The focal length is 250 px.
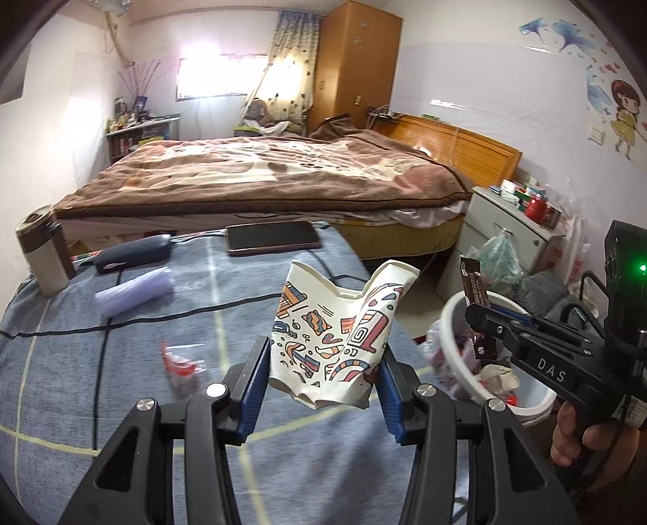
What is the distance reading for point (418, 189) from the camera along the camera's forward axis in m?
0.980

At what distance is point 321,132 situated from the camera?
6.010 feet

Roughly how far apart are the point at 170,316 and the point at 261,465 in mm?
197

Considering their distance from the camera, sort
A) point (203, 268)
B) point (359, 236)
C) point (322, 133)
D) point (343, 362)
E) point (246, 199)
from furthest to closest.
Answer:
point (322, 133) → point (359, 236) → point (246, 199) → point (203, 268) → point (343, 362)

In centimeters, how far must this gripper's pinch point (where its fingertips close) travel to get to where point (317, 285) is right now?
3.3

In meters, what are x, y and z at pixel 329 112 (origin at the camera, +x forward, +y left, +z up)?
(1.851, -0.081, 1.480)

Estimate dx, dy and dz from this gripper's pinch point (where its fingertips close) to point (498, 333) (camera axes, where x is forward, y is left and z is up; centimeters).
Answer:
(1.5, -13.1, -0.4)

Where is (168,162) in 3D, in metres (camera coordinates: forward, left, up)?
(0.963, 0.743, 0.581)

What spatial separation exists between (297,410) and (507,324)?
0.611ft

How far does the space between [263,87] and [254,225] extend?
248.6cm

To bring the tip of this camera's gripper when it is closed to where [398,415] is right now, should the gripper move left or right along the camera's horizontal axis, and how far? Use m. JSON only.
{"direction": "right", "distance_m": 0.026}

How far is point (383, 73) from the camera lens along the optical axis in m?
1.611

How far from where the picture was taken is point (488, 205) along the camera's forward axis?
788mm

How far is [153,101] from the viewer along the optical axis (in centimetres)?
162.1

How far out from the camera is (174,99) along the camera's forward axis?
1.730 meters

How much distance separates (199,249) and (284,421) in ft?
0.938

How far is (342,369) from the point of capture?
0.094 m

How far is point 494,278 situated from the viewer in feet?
2.547

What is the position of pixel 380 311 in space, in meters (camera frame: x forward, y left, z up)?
(0.107, -0.026, -0.013)

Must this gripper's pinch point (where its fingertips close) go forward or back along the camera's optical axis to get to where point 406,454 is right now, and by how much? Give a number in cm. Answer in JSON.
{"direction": "forward", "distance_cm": 3.9}

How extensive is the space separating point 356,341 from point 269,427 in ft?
0.471

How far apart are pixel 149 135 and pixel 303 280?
259.5 centimetres

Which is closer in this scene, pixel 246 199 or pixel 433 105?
pixel 246 199

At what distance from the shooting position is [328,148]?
5.066ft

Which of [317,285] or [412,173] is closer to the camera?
[317,285]

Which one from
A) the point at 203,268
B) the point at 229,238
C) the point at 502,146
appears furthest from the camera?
the point at 502,146
